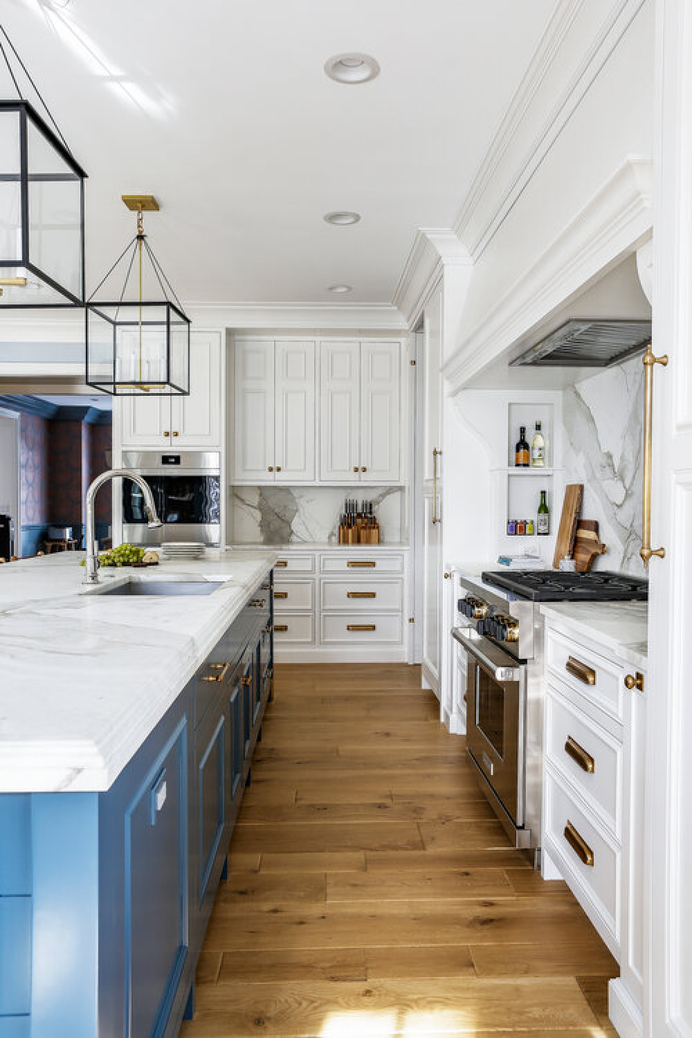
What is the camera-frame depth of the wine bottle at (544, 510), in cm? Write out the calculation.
Edge pixels: (543, 490), (543, 535)
Physical span across the line of sight ≈ 24.2 cm
Span in pixels = 535 - 490 = 45 px
Focal length ≈ 720 px
Depth = focal length * physical span / span in pixels = 720 * 24.2 / 45 = 387.2 cm
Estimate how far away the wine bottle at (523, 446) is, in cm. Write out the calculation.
Edge pixels: (522, 426), (522, 467)
Physical span across the line of sight ≈ 22.0 cm
Span in pixels = 467 - 426 = 41 px
Depth = focal length * physical span / span in pixels = 720 * 22.0 / 41 = 386.3 cm
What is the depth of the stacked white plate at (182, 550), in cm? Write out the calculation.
Edge pixels: (160, 551), (206, 550)
Physical span across the line of sight ≈ 23.6 cm
Span in pixels = sqrt((206 - 160)^2 + (551 - 550)^2) = 46 px
Depth = focal length * physical span / span in pixels = 720 * 23.6 / 46 = 369.4 cm
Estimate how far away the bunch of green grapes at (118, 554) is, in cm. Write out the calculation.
Edge pixels: (97, 557), (144, 554)
Physical span across the line of sight ≈ 21.3 cm
Span in pixels = sqrt((144 - 97)^2 + (557 - 554)^2) = 47 px
Depth = focal length * physical span / span in pixels = 720 * 21.3 / 47 = 326.3 cm
